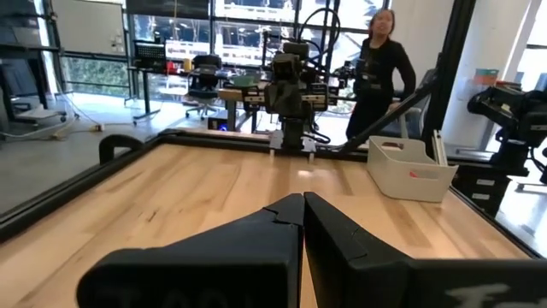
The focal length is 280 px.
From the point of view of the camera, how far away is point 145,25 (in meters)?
4.109

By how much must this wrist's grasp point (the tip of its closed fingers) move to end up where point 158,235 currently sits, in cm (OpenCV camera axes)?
(-17.8, 9.4, 28.4)

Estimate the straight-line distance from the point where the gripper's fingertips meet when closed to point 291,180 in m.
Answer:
0.508

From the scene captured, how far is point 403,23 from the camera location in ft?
12.462

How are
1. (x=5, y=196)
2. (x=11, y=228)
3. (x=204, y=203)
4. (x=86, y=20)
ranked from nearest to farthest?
(x=11, y=228), (x=204, y=203), (x=5, y=196), (x=86, y=20)

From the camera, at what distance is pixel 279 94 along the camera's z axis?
58.0cm

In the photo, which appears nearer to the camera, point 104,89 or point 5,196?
point 5,196

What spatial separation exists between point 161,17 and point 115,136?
4.178 meters

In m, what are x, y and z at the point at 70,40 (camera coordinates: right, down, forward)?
(-3.174, -1.787, 4.223)

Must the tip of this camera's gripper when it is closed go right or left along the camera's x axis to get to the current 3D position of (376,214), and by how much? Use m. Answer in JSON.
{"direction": "right", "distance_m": 0.172}

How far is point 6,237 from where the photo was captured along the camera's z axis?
13.94 inches

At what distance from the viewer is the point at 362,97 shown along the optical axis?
212.7cm

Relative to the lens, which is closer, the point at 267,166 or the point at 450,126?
the point at 267,166

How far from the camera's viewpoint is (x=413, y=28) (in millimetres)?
3785

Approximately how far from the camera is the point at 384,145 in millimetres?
734

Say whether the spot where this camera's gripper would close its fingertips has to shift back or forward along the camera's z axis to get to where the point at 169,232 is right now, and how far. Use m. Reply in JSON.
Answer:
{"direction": "forward", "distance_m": 0.293}

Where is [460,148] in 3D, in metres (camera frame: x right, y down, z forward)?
(2.521, -0.112, 3.762)

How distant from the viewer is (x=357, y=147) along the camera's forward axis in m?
0.772

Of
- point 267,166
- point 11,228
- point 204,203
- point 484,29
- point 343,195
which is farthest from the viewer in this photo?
point 484,29

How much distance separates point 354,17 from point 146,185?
4.512 meters

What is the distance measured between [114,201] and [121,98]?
4856mm

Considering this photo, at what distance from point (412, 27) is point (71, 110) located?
4886 mm

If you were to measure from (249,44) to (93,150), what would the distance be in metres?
2.515

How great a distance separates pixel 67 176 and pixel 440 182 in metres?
2.682

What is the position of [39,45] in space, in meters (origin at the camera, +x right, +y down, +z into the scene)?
(-3.085, -1.444, 3.574)

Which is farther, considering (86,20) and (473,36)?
(86,20)

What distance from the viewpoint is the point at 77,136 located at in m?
3.215
